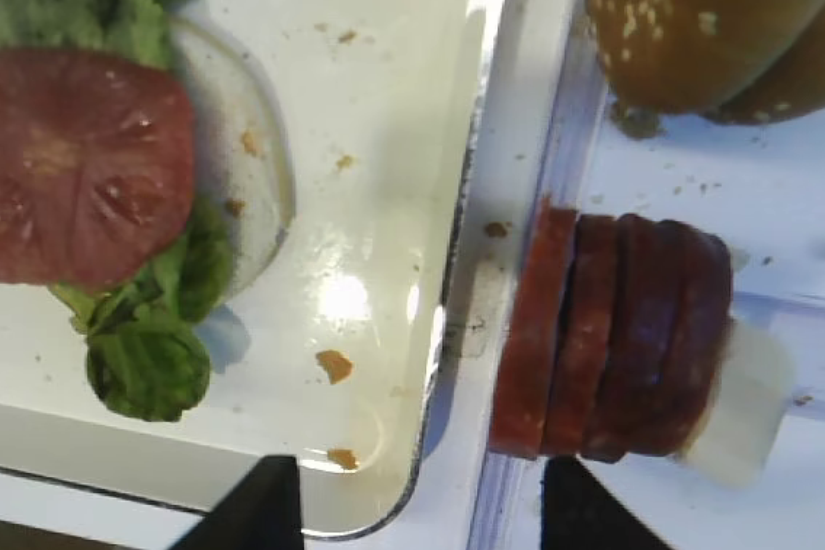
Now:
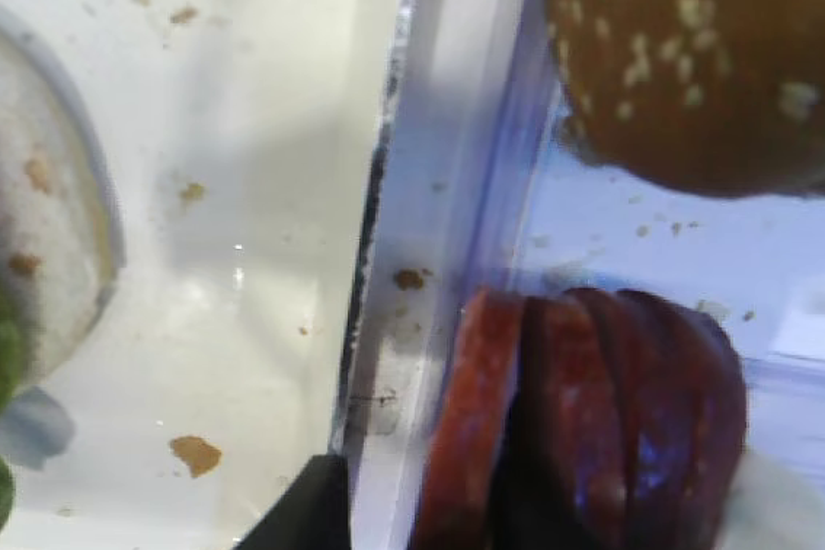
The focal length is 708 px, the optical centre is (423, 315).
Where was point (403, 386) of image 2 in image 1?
[490, 316]
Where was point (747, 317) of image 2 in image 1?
[766, 262]
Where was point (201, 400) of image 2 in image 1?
[340, 321]
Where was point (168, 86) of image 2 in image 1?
[334, 87]
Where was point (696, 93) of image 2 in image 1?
[659, 31]
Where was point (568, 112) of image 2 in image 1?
[614, 97]
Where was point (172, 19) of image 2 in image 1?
[339, 40]
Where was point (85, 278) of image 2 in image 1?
[271, 218]
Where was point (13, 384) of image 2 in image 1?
[220, 291]
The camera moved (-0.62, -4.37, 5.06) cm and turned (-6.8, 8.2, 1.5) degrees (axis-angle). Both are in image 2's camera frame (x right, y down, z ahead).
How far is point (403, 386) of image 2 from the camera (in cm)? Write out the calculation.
In image 1: (490, 316)
Lens distortion: small
Corrected for the turn = (490, 316) rotated by (6.8, -8.2, -1.5) degrees = (387, 231)
Disparity in y = 231 - 386 = -155 px
Pixels from centre = 231 - 315 = -84 px
Depth = (focal length * move down - pixels from centre * move ahead) / disparity = (708 * (-4.37) - (-84) * 5.06) / (-155) = (-3093.96 - (-425.04)) / (-155) = -2668.92 / (-155) = 17.2 cm
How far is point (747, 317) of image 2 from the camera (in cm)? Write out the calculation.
In image 1: (766, 262)
Lens distortion: small
Corrected for the turn = (766, 262) rotated by (6.8, -8.2, -1.5) degrees = (650, 174)
Disparity in y = 174 - 317 = -143 px
Pixels from centre = 174 - 315 = -141 px
Depth = (focal length * move down - pixels from centre * move ahead) / disparity = (708 * (-4.37) - (-141) * 5.06) / (-143) = (-3093.96 - (-713.46)) / (-143) = -2380.5 / (-143) = 16.6 cm
